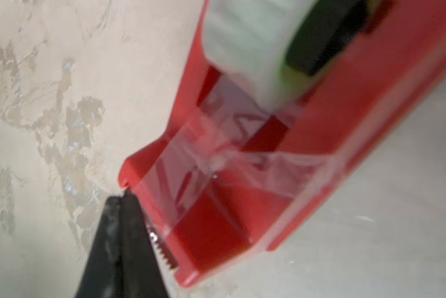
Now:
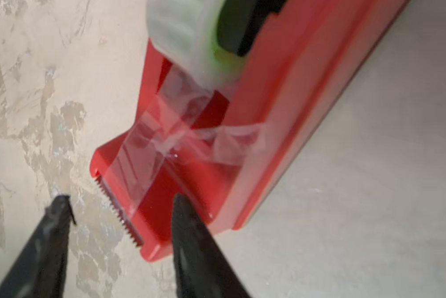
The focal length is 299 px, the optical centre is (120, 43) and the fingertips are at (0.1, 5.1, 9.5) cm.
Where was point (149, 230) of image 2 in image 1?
[186, 254]
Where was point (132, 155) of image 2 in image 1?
[171, 173]
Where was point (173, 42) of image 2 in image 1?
[235, 56]
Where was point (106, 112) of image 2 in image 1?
[127, 111]
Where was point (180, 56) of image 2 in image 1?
[242, 73]
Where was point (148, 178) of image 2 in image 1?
[189, 199]
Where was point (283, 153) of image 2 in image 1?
[338, 181]
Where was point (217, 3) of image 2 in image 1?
[299, 17]
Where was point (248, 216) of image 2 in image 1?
[285, 238]
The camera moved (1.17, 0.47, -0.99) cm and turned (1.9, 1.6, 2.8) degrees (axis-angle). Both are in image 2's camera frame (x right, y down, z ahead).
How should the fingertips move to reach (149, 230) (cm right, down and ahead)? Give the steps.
Match in image 1: (186, 254)
Lens distortion: small
Corrected for the turn = (186, 254) rotated by (-1.9, -1.6, -2.8) degrees = (189, 264)
Disparity in x = 189 - 149 = 40 px
Pixels from centre = 189 - 120 = 69 px
Depth = (focal length * move right - pixels from centre * move ahead) / disparity = (299 * 1.17 - 69 * (-0.99)) / 40 = (349.83 - (-68.31)) / 40 = 418.14 / 40 = 10.5 cm
Right of the camera: about 1.0 cm
Down from the camera: about 6.2 cm
Offset = (right, down, depth) - fingertips = (1.0, 6.2, 10.5) - (0.1, 5.1, 9.5) = (0.9, 1.1, 1.0) cm
Between the fingers? maybe
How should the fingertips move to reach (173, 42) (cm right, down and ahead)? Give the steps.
Match in image 1: (235, 56)
Lens distortion: small
Corrected for the turn = (235, 56) rotated by (-1.9, -1.6, -2.8) degrees = (226, 60)
Disparity in x = 226 - 173 = 53 px
Pixels from centre = 226 - 120 = 106 px
Depth = (focal length * move right - pixels from centre * move ahead) / disparity = (299 * 1.17 - 106 * (-0.99)) / 53 = (349.83 - (-104.94)) / 53 = 454.77 / 53 = 8.6 cm
Right of the camera = (x - centre x) * depth / focal length = (173 - 120) * 8.6 / 299 = 1.5 cm
Down from the camera = (y - centre y) * depth / focal length = (42 - 43) * 8.6 / 299 = 0.0 cm
Offset = (right, down, depth) - fingertips = (1.5, 0.0, 8.6) - (0.1, 5.1, 9.5) = (1.4, -5.1, -0.9) cm
Between the fingers? no
